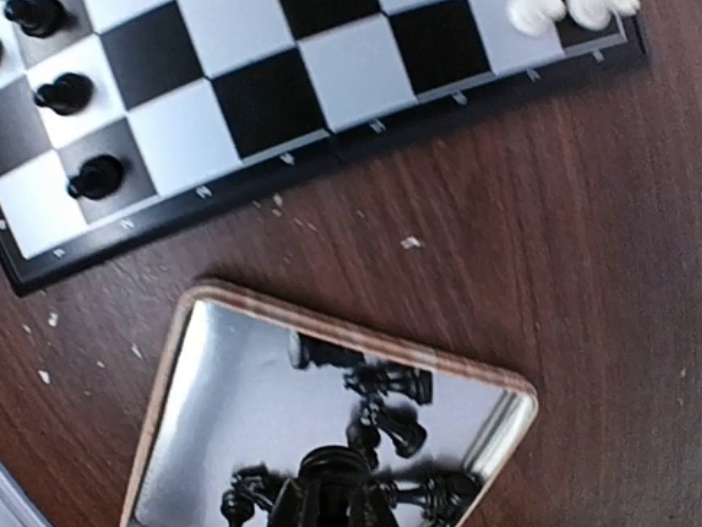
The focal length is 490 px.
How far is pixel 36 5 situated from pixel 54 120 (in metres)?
0.04

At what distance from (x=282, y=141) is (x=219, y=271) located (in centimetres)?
6.1

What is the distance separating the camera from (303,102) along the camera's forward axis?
6.27 inches

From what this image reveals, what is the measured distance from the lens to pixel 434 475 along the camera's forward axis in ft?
0.78

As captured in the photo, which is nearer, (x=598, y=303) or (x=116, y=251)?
(x=116, y=251)

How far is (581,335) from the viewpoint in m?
0.22

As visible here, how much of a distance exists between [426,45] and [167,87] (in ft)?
0.30

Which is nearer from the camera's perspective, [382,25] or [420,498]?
[382,25]

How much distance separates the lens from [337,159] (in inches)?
6.59

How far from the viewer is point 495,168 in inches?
7.55

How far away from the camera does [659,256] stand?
216 millimetres

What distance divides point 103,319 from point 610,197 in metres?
0.23

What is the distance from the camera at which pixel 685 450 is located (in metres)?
0.27

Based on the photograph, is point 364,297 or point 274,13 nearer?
point 274,13

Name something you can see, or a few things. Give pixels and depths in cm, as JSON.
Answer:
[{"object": "board", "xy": [275, 51], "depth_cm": 15.3}, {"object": "tray", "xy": [217, 413], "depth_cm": 21.1}]

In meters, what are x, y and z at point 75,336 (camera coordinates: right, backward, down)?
(-0.121, -0.193, 0.034)

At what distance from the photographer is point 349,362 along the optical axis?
7.91 inches

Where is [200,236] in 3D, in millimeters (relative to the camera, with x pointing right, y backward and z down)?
(-59, -186, -10)
